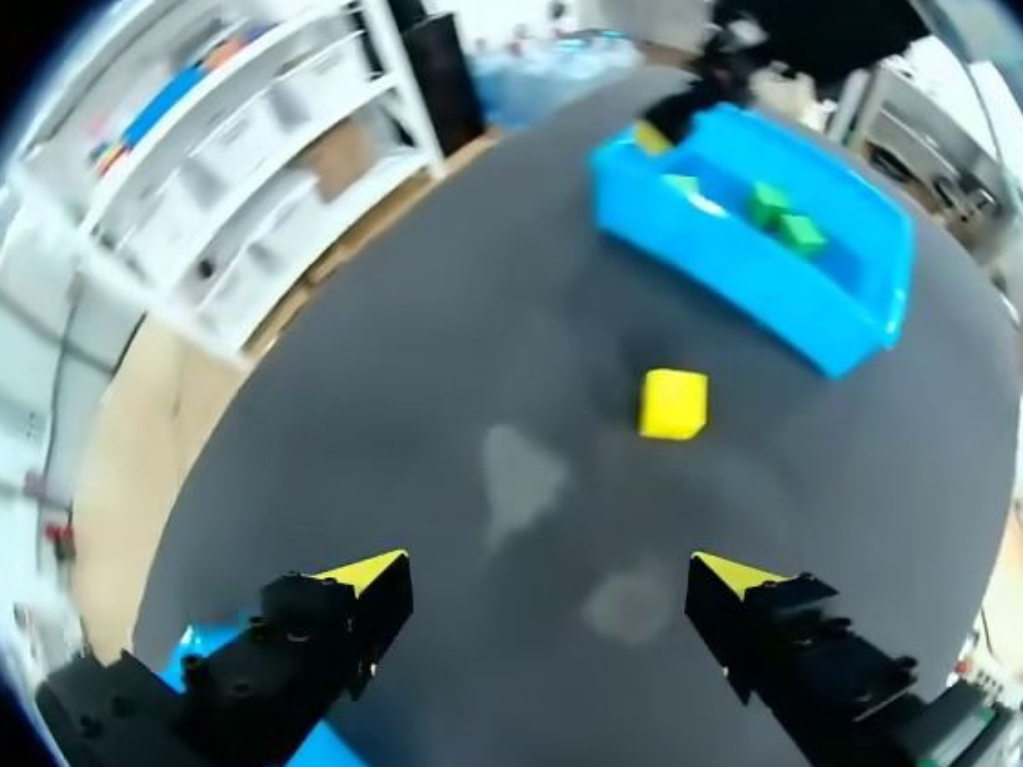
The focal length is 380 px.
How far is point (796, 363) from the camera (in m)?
0.231
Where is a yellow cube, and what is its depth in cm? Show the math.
Pixel: (672, 403)
Opposite edges: (639, 404), (707, 404)
Apparent size = 707 − 639 = 68 px
Actual size ≈ 3.8 cm
Depth = focal length × actual size ÷ apparent size = 380 × 3.8 ÷ 68 = 21.2 cm
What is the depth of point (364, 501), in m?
0.233
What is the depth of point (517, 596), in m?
0.207
